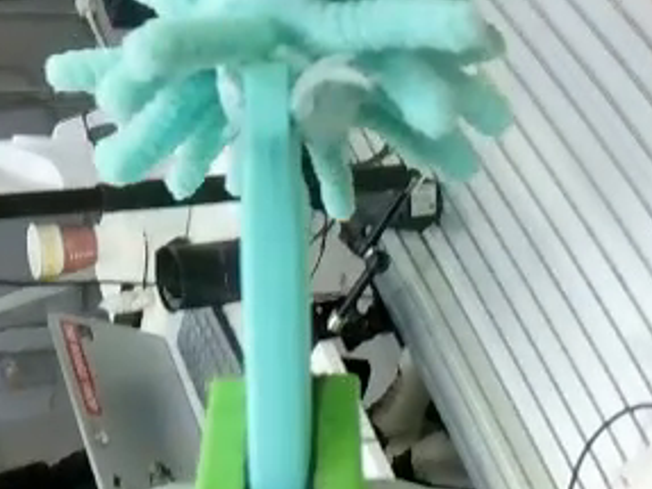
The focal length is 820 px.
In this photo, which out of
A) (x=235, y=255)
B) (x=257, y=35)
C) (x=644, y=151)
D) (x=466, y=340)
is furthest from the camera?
(x=235, y=255)

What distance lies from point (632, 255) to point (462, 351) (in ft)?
0.77

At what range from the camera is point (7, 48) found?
4.17 metres

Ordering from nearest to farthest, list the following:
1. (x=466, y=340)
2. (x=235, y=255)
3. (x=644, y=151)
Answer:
(x=644, y=151)
(x=466, y=340)
(x=235, y=255)

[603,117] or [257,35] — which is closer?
[257,35]

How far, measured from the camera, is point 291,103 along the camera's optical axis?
11.6 centimetres

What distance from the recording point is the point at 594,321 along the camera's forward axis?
68.0 centimetres

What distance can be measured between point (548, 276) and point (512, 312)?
0.199 ft

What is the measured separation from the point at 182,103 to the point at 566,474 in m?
0.68

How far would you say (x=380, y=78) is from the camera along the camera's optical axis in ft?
0.39

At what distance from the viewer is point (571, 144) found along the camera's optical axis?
681 millimetres

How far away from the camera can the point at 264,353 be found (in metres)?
0.12

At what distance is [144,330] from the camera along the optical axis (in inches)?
47.40

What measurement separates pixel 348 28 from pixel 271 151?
0.02 meters

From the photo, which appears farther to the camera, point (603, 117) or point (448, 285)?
point (448, 285)

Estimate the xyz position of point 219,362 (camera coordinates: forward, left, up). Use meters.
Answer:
(1.043, 0.136, -0.152)

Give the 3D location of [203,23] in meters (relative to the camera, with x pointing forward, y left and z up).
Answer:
(0.112, 0.017, 0.031)

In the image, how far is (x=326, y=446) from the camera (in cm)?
12.6

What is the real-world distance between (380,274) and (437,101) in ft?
2.63

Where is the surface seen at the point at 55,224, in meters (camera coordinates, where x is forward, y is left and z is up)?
(1.357, 0.463, 0.035)

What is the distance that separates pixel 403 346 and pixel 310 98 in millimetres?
794

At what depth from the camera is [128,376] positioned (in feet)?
3.66
